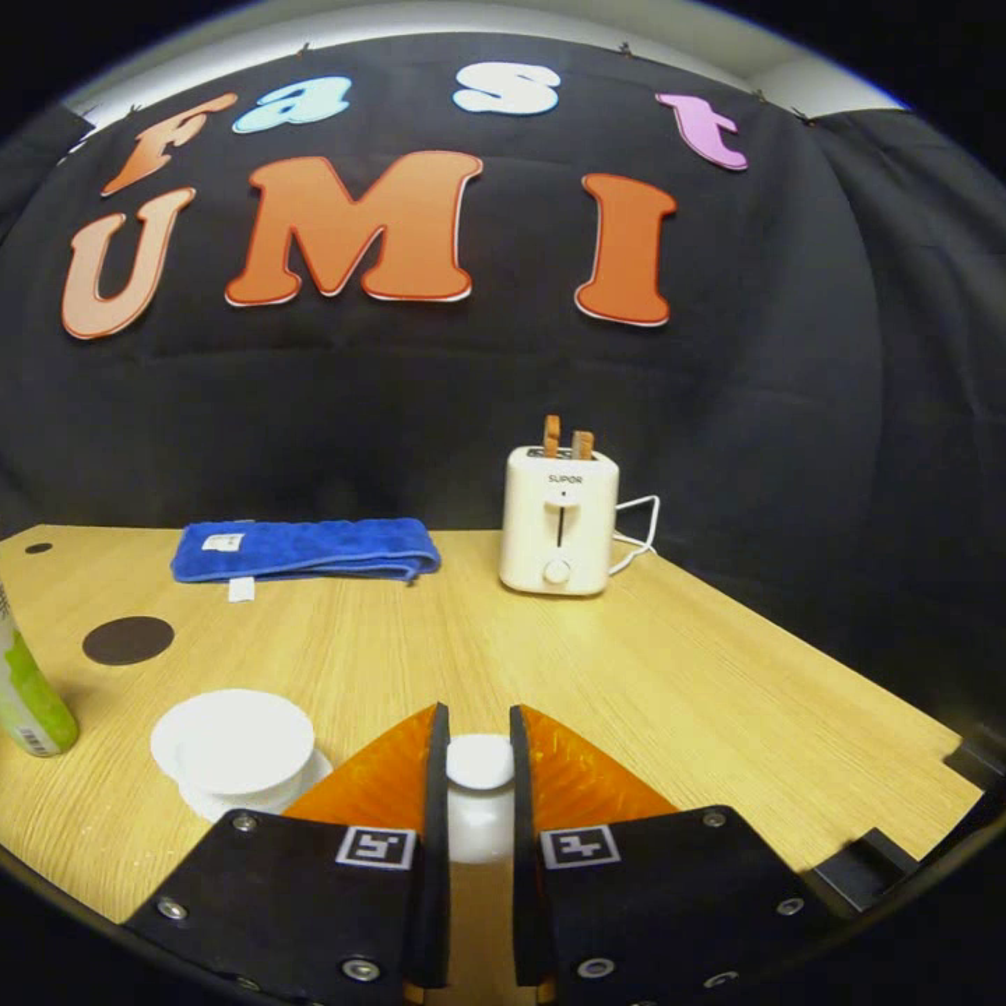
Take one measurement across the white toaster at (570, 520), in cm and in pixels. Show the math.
Physical size ~ 12.7 cm
Edges: (503, 516), (613, 524)
Size in pixels = sqrt((613 - 503)**2 + (524 - 516)**2) = 110 px
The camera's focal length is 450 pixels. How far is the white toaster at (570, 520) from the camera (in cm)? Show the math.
Distance from the camera = focal length * physical size / size in pixels = 450 * 12.7 / 110 = 52.0 cm
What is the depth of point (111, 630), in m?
0.332
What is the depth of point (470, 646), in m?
0.396
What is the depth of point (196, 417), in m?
0.620
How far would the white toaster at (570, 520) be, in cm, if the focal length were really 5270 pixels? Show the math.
Distance from the camera = focal length * physical size / size in pixels = 5270 * 12.7 / 110 = 608.4 cm
